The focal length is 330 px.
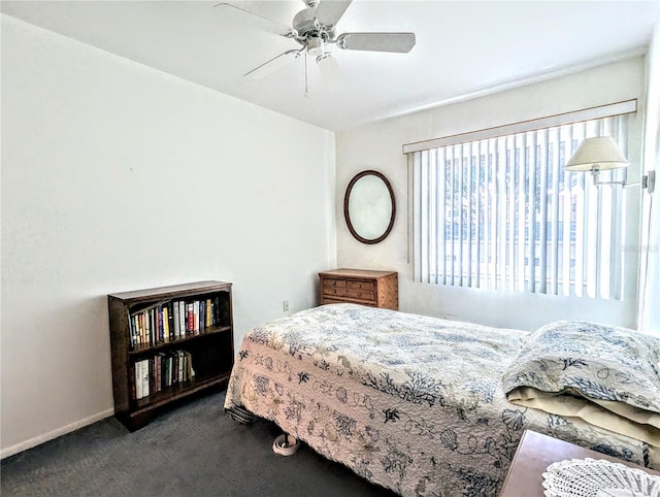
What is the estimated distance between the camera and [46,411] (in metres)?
2.12

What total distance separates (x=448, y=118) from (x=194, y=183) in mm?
2506

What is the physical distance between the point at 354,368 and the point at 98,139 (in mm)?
2290

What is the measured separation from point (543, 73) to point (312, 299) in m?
3.12

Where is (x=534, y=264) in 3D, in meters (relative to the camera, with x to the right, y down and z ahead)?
(1.77, 0.14, 2.89)

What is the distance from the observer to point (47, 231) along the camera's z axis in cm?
210

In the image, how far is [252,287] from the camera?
11.0 feet

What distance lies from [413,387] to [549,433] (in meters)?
0.50

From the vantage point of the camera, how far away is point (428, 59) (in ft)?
8.06

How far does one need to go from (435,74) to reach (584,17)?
97 cm

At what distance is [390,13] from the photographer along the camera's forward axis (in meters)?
1.95

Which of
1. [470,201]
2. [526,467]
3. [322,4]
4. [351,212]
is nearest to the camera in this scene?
[526,467]

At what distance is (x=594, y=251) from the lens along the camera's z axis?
8.59 feet

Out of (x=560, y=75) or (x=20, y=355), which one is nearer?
(x=20, y=355)

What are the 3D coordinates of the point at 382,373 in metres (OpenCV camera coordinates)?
(0.24, 0.59, 1.56)

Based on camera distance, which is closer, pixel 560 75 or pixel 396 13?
pixel 396 13

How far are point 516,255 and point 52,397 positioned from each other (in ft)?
12.0

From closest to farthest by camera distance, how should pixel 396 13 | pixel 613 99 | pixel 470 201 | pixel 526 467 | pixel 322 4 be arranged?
pixel 526 467
pixel 322 4
pixel 396 13
pixel 613 99
pixel 470 201

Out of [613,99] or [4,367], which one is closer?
[4,367]

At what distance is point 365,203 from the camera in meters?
4.06

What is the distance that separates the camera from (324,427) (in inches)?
67.3

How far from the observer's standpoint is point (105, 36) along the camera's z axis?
2.16m

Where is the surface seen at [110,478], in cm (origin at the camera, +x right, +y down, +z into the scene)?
(-116, 122, 177)
